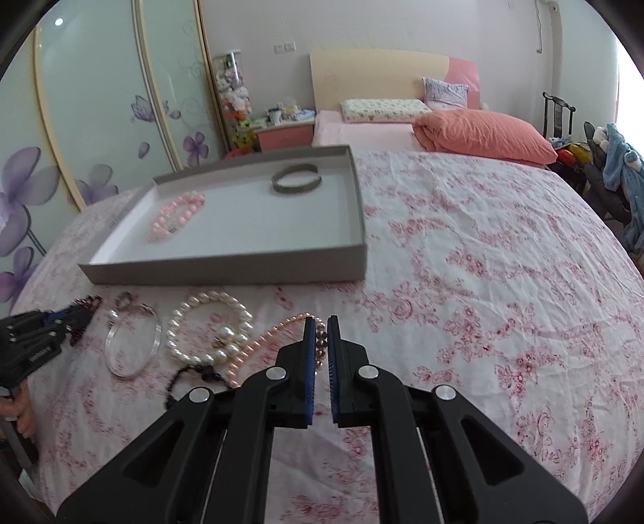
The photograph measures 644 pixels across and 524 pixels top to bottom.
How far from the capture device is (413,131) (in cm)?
130.3

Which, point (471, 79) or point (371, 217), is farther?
point (471, 79)

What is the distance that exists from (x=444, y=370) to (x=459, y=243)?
0.393ft

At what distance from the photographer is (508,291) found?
15.4 cm

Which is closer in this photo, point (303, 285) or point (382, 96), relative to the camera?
point (303, 285)

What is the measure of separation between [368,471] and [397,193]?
25.9 centimetres

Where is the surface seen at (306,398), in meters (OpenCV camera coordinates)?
(-0.004, 0.040, 0.065)

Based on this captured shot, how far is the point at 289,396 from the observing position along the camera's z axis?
6.6cm

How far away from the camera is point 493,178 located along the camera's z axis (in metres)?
0.283

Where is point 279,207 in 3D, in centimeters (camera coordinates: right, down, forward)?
(-4.5, -5.9, 26.2)

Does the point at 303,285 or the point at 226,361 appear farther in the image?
the point at 303,285

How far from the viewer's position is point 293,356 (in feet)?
0.272

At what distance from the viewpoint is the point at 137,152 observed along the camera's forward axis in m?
1.001

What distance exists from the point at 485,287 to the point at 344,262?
0.369 ft

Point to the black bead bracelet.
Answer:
(193, 373)

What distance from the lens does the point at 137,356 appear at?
0.145 metres

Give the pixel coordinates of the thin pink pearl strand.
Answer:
(272, 332)

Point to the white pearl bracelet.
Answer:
[209,331]

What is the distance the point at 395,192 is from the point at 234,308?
20.9 centimetres

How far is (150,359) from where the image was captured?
0.144 m
